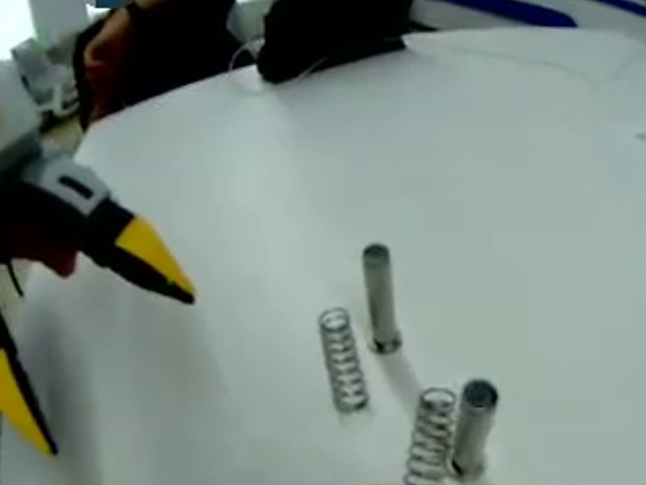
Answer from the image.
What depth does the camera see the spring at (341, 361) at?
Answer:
19.7 centimeters.
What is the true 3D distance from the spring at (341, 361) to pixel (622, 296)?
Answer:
16.1 centimeters.
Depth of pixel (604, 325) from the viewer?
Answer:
18.5 centimeters.
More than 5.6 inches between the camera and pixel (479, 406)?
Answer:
Nope.
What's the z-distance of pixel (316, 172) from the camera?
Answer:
34.4 centimeters.
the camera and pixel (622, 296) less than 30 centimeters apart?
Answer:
Yep.
